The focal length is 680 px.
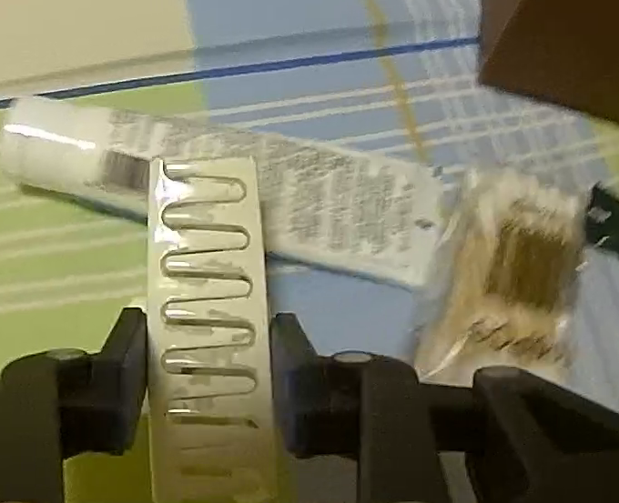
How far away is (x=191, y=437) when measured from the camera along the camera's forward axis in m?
0.13

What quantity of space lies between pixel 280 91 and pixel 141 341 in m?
0.12

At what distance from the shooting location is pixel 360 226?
0.21 m

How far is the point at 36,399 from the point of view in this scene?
0.09 metres

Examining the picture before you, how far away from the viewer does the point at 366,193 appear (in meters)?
0.21

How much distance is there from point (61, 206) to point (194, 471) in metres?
0.11

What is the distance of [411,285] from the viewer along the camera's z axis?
0.683 ft

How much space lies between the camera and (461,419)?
99 mm

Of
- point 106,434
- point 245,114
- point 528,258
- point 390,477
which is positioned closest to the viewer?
point 390,477

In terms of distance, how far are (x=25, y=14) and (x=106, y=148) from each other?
0.268 feet

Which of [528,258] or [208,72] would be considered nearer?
[528,258]

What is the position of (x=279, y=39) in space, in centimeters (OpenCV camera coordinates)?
(-1.0, -7.5, 23.4)

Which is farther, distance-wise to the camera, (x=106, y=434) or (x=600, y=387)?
(x=600, y=387)

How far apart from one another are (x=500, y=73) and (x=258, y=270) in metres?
0.14

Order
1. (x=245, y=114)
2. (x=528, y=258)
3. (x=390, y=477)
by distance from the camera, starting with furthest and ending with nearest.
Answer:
(x=245, y=114) > (x=528, y=258) > (x=390, y=477)

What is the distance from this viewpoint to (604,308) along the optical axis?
0.711 feet

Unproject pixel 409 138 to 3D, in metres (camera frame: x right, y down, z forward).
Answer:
(0.035, -0.038, 0.230)

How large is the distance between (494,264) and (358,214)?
0.04m

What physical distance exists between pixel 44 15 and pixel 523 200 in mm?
177

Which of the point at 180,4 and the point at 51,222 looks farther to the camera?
the point at 180,4

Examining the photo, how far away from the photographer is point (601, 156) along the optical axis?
0.785 feet

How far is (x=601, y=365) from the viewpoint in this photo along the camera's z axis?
209mm

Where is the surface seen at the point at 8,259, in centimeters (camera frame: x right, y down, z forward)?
(-9.0, 0.4, 19.2)
